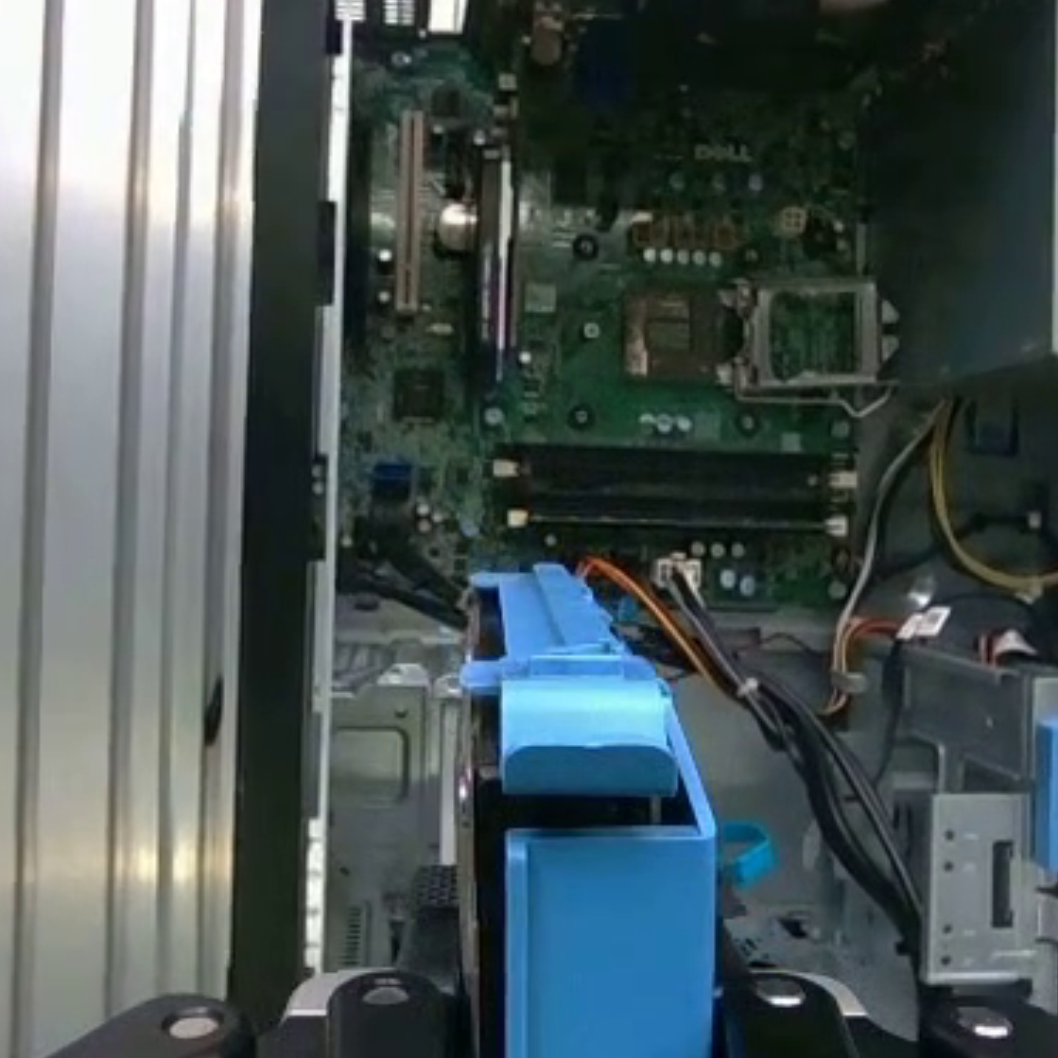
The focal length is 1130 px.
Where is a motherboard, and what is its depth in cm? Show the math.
Location: (619, 330)
Opposite edges: (585, 553), (630, 96)
Apparent span = √((630 − 585)² + (553 − 96)²) = 459 px
Real span ≈ 20.5 cm
Distance from the camera = focal length × real span ÷ apparent span = 1130 × 20.5 ÷ 459 = 50.5 cm
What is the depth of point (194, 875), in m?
0.495
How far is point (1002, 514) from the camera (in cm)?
52.1
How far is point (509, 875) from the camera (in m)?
0.108
